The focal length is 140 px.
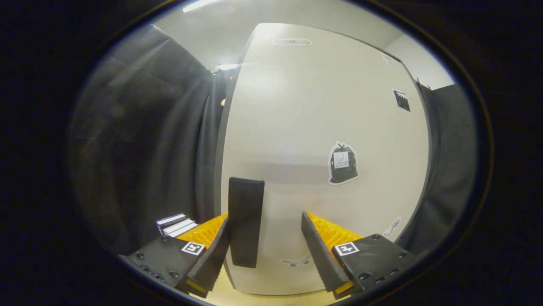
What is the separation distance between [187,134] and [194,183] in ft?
0.987

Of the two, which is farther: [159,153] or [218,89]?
[218,89]

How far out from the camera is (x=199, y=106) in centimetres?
65.4

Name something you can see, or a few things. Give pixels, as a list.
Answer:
- small dark square (401, 100)
- black upright handle (246, 221)
- white shoe cabinet door (314, 127)

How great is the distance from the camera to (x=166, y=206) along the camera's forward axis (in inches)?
20.53

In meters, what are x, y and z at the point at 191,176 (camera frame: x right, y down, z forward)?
(-0.439, 0.108, 0.628)

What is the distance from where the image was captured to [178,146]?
58.8 centimetres

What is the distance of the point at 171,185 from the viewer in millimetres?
558

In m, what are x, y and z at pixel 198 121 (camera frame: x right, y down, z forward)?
(-0.422, -0.234, 0.656)

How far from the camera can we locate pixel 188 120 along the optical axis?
2.005 ft

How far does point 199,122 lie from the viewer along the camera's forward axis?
0.661 meters

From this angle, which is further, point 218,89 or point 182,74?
point 218,89

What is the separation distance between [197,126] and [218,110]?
0.151 meters

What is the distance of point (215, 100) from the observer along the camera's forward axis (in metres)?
0.660

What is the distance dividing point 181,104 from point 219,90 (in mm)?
241

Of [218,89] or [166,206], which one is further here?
[218,89]

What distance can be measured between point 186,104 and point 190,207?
63.0 cm

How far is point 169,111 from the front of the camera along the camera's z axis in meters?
0.496
